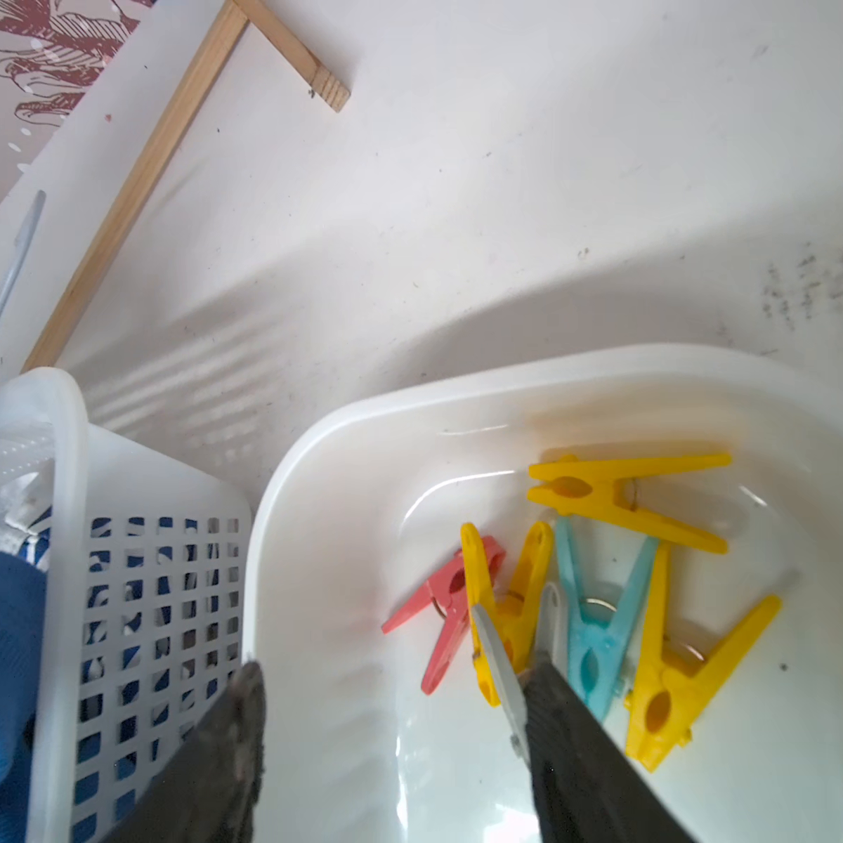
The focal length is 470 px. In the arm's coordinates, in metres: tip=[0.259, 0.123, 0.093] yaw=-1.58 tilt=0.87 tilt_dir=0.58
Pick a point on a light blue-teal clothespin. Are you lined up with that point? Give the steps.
Light blue-teal clothespin: pixel (603, 639)
Going straight down, the gripper lands at: (486, 643)
Offset right in the picture: about 0.026 m
Offset up in the picture: about 0.000 m
Picture right, in the arm's axes = (cos(yaw), sin(yaw)) = (cos(-1.58), sin(-1.58)) = (-0.009, -1.000)
Picture up, in the arm's axes = (-sin(yaw), cos(yaw)) = (1.000, -0.009)
Move = offset right * picture right + offset up * picture up = 0.026 * (-0.009, -1.000) + 0.000 * (1.000, -0.009) = (0.000, -0.026) m
Goal = tip + move = (0.259, 0.123) + (0.000, -0.026) = (0.259, 0.097) m
Distance to move = sqrt(0.000^2 + (-0.026)^2) = 0.026 m
Lined up (within 0.02 m)? 0.026 >= 0.02, so no
